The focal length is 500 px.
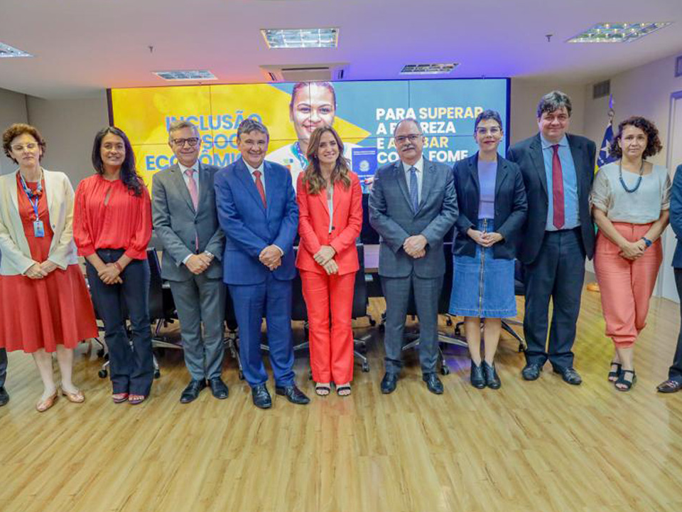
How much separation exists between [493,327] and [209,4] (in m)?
3.17

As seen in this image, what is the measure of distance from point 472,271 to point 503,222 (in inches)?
14.4

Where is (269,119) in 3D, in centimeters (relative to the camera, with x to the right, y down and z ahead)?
(-100, -192, 701)

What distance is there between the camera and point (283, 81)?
683 centimetres

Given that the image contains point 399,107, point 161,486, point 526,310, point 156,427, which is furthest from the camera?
point 399,107

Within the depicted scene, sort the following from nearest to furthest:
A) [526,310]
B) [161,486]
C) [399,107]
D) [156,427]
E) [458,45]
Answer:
[161,486] → [156,427] → [526,310] → [458,45] → [399,107]

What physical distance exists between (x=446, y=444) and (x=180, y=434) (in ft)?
4.79

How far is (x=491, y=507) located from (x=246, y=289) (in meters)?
1.75

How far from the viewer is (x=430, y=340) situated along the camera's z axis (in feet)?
10.7

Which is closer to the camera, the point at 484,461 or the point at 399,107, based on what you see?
the point at 484,461

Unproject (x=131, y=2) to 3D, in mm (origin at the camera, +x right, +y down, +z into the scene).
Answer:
(-1538, -1862, 3667)

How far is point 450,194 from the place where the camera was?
3.12 meters

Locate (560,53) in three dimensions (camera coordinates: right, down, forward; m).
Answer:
(2.49, -2.29, 5.64)

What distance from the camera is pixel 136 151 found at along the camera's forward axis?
7122 mm

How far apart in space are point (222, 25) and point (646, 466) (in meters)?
4.38

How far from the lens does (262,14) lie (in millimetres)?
4073

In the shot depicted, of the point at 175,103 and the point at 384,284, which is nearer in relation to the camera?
the point at 384,284

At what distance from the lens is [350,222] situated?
3.08 metres

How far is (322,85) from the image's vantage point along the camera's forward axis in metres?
6.95

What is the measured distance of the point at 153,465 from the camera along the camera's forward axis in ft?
8.16

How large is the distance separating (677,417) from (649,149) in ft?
5.26

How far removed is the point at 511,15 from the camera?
166 inches
